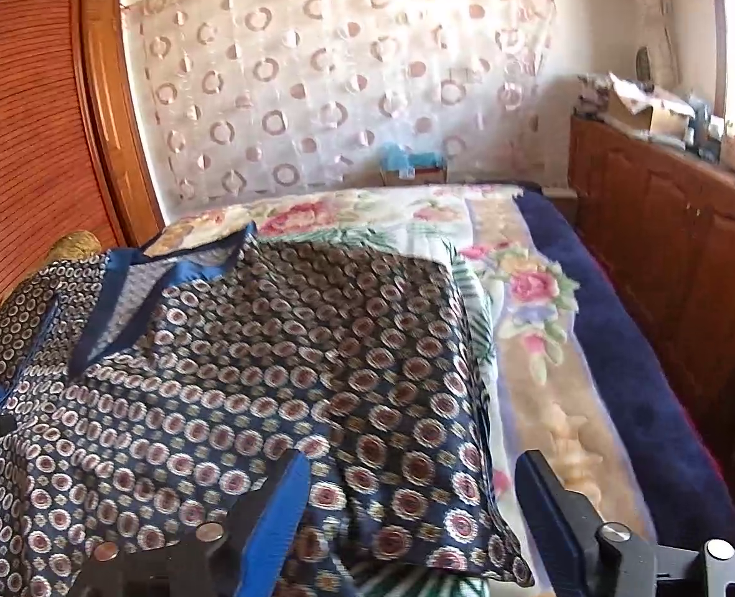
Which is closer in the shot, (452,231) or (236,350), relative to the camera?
(236,350)

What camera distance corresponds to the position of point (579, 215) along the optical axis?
1.80 metres

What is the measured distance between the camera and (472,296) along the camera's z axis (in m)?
0.32

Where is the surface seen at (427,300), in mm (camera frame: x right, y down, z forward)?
(44, 2, 286)

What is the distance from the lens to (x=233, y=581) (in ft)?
0.19

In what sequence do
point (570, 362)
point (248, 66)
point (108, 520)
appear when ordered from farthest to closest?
point (248, 66) → point (570, 362) → point (108, 520)

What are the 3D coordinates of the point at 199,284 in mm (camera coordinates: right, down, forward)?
(-154, -17, 337)

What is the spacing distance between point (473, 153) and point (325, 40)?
0.99m

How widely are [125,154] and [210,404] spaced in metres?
2.31

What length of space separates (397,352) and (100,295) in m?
0.38

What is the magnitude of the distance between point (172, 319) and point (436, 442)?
0.762 ft

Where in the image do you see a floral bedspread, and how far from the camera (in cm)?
(540, 307), 70.9 cm

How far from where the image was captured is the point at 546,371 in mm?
562

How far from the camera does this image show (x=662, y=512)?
0.31 meters

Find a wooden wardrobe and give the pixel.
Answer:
[11, 152]

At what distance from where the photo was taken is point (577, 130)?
5.539ft

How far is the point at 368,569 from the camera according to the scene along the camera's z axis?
0.458 ft

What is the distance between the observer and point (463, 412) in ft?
0.66

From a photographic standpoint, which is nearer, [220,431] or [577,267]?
[220,431]

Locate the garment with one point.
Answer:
[266,370]

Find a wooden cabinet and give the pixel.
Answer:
(696, 233)
